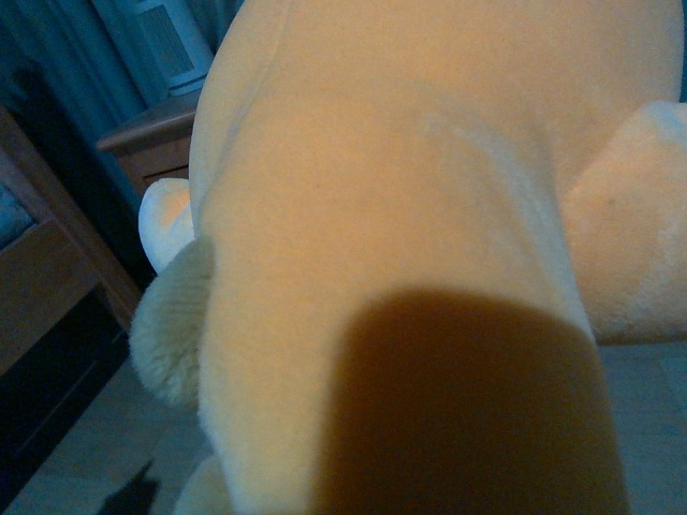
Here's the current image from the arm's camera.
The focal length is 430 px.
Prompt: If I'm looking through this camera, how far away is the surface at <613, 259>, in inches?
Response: 3 inches

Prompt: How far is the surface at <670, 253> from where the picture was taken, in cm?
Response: 8 centimetres

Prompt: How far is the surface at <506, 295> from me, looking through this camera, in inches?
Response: 3 inches

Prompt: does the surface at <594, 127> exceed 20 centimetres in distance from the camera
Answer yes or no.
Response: no

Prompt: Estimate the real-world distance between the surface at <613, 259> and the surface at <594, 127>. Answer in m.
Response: 0.03 metres

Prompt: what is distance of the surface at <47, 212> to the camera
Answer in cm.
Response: 93 centimetres

